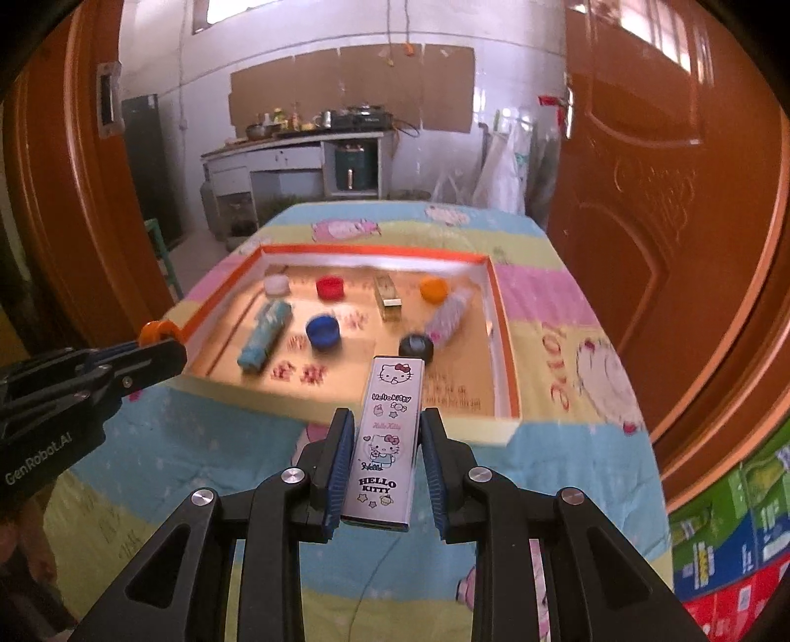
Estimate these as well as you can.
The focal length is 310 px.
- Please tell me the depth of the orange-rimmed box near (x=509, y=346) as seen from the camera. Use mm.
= 228
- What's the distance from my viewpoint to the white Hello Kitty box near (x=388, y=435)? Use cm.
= 11.3
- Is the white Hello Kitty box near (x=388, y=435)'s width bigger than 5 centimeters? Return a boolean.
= false
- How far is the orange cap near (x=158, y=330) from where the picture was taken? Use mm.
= 123
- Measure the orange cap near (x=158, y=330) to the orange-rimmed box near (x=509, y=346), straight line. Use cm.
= 23.7
